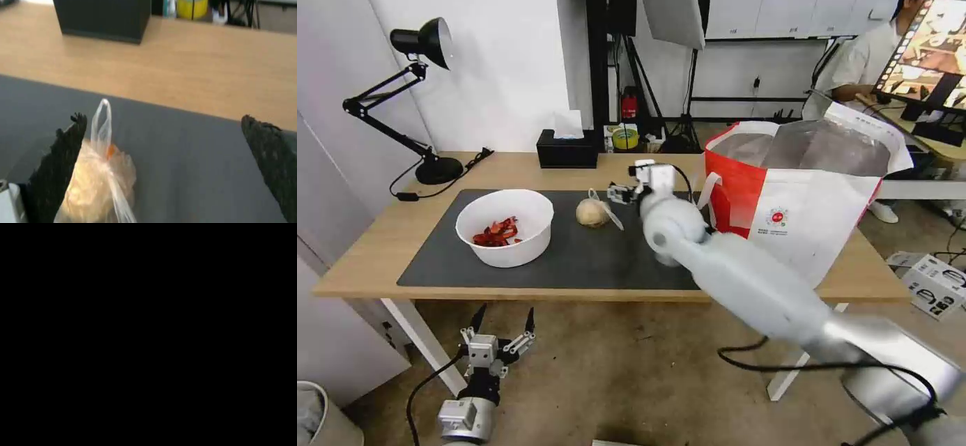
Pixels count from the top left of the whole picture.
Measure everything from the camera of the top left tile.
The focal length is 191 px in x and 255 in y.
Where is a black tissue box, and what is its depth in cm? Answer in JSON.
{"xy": [102, 8], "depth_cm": 42.1}
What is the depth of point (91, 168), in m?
0.21
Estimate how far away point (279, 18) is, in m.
2.14
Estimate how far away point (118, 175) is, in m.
0.22
